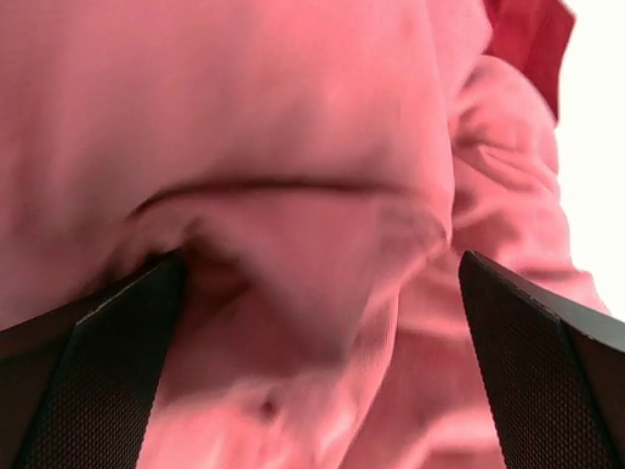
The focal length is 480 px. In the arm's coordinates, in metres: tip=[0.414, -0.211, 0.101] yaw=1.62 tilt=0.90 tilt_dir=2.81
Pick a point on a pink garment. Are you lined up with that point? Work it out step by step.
Pink garment: pixel (265, 92)
Spot straight below the gripper: (318, 263)
Gap right in the picture ≈ -0.029 m
Gap up in the picture ≈ 0.045 m
Picture right, in the arm's axes = (cos(yaw), sin(yaw)) = (cos(1.62), sin(1.62)) = (-0.049, 0.999)
Picture up, in the arm's axes = (-sin(yaw), cos(yaw)) = (-0.999, -0.049)
Move = gap right × picture right + gap up × picture up = -0.029 × (-0.049, 0.999) + 0.045 × (-0.999, -0.049) = (-0.044, -0.031) m
New position = tip + move = (0.414, -0.211) + (-0.044, -0.031) = (0.370, -0.242) m
Length of the move = √((-0.044)² + (-0.031)²) = 0.054 m
Lined up (within 0.02 m)? 0.054 ≥ 0.02, so no
